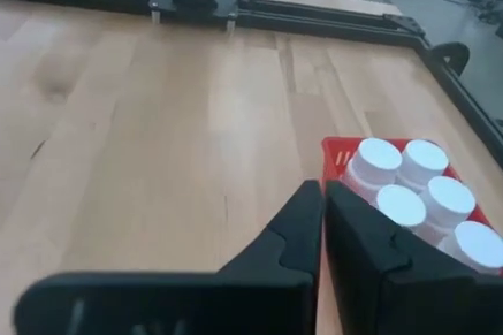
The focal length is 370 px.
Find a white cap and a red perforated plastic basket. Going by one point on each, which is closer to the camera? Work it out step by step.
White cap: pixel (399, 204), depth ~ 26.0 cm
Red perforated plastic basket: pixel (338, 146), depth ~ 32.7 cm
Compare the depths: 26.0 < 32.7
Answer: white cap
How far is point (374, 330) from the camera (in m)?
0.066
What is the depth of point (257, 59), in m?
0.516
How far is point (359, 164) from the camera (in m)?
0.293
